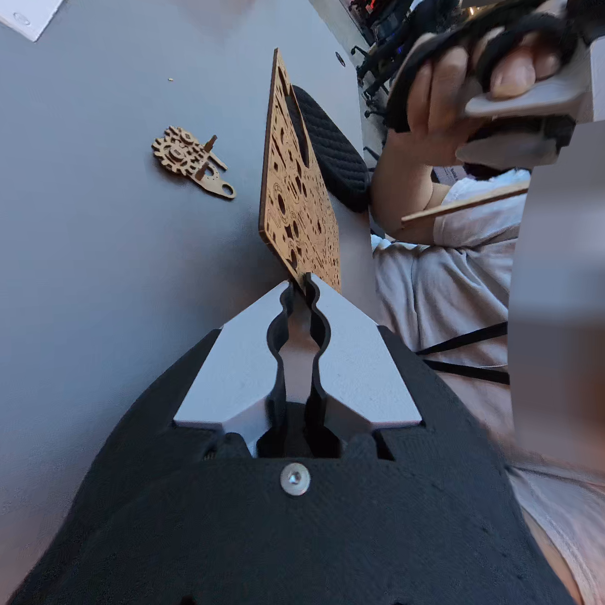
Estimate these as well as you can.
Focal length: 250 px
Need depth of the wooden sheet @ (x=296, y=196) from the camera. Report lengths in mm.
about 156 mm

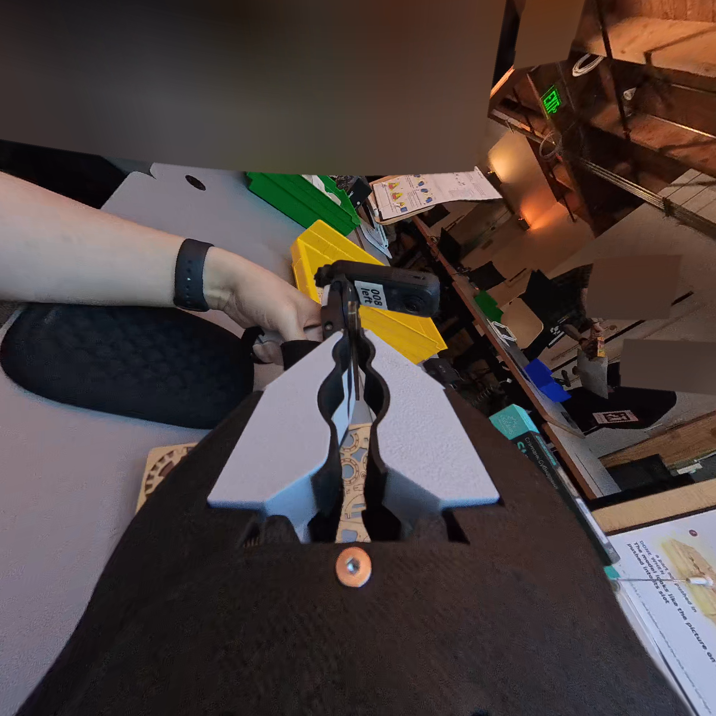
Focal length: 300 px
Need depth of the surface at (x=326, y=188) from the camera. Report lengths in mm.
about 908 mm

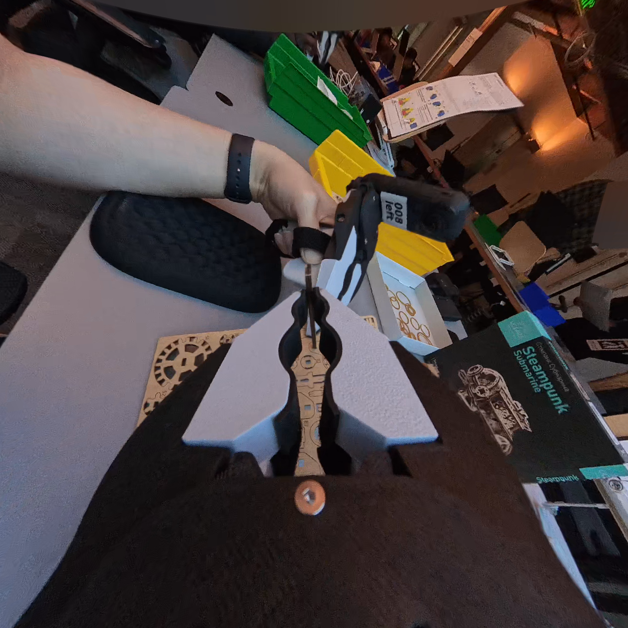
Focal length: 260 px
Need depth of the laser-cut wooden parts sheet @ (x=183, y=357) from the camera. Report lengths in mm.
about 219 mm

